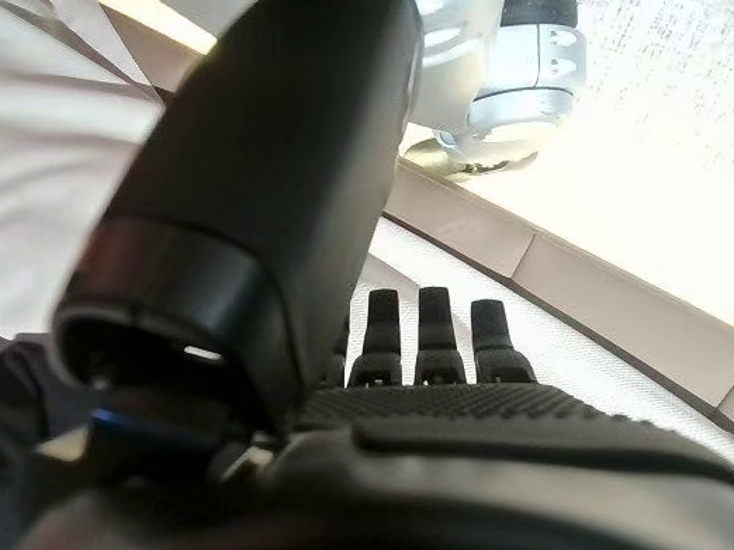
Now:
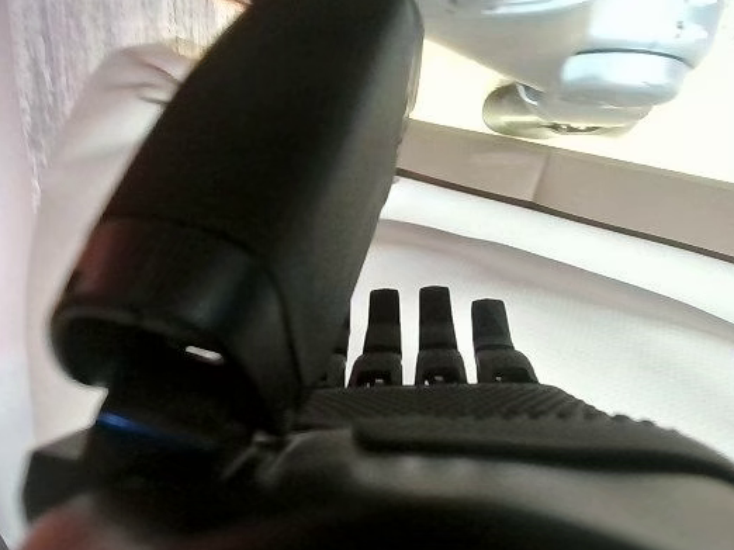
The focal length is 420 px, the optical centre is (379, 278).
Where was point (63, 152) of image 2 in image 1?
out of view
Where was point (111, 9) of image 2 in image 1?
out of view
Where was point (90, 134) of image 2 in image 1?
out of view
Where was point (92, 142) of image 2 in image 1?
out of view
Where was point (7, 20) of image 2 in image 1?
out of view
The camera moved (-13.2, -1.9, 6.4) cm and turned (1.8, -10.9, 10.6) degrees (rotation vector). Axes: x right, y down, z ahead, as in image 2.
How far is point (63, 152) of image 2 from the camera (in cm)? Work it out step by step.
Match in image 1: out of view, so can't triangulate
Depth ≈ 52.0 cm
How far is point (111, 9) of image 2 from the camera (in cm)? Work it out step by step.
Match in image 1: out of view, so can't triangulate
Depth ≈ 109.4 cm
